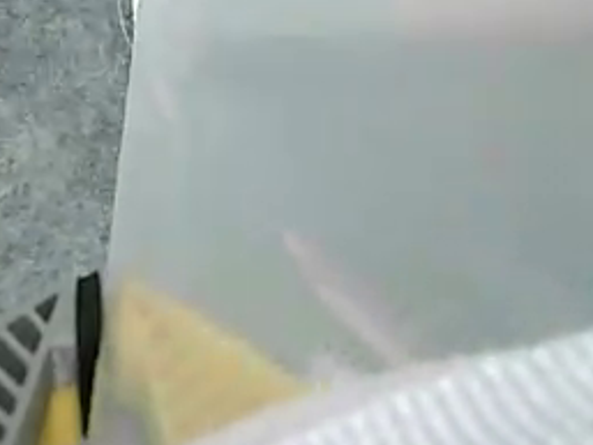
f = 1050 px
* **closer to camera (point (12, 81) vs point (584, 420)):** Point (584, 420)
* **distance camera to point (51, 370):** 91mm
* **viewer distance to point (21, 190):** 255mm
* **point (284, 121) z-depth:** 201mm
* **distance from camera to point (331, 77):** 203mm
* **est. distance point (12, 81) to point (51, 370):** 173mm
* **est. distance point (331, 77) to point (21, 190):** 94mm
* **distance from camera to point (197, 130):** 197mm
